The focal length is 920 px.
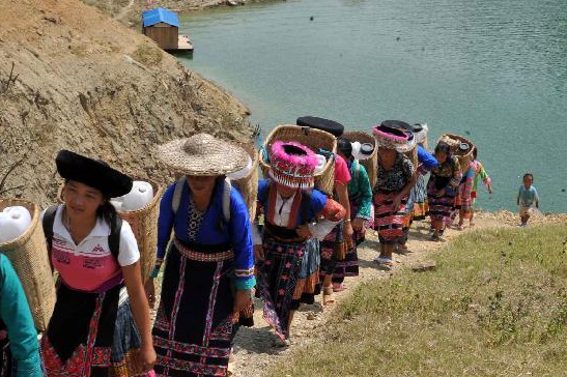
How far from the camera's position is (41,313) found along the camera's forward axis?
6.09 meters

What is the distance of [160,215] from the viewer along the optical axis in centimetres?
682

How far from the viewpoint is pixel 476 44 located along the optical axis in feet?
134

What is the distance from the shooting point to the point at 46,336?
5.83 metres

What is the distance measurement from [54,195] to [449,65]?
22.4 meters

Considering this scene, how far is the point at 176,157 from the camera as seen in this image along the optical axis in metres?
6.55

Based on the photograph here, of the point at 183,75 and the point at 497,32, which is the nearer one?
the point at 183,75

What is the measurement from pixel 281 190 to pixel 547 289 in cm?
355

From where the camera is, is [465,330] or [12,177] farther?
[12,177]

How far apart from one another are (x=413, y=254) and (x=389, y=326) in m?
5.20

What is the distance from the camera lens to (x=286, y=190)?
7.92 metres

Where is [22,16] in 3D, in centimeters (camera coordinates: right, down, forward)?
(-565, -373, 2014)

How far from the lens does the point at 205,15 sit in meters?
49.7

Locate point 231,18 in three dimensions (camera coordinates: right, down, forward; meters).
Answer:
(-2.73, -8.96, 49.10)

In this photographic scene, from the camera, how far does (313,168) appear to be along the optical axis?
789 centimetres

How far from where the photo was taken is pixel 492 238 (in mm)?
14020

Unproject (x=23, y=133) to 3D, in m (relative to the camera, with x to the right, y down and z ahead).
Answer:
(-5.11, -1.09, 18.18)

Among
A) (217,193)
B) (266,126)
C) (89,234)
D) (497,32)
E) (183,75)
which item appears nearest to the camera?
(89,234)

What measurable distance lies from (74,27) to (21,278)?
16.6 m

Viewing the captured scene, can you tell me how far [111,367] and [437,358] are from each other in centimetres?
280

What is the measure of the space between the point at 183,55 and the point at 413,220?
996 inches

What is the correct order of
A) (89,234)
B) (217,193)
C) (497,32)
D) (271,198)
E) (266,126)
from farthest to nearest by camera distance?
1. (497,32)
2. (266,126)
3. (271,198)
4. (217,193)
5. (89,234)

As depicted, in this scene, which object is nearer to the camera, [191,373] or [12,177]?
[191,373]
